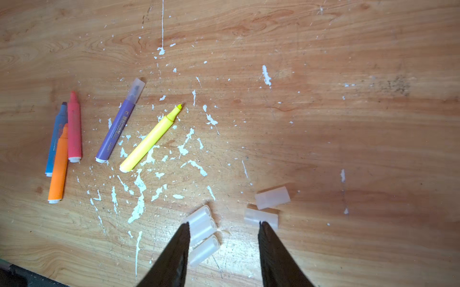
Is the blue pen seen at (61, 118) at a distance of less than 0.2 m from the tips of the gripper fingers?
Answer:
no
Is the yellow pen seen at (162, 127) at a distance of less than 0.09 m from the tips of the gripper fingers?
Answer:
no
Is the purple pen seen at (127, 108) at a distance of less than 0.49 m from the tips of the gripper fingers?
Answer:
yes
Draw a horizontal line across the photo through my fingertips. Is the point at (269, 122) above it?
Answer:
yes
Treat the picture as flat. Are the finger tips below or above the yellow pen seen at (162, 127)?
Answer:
below
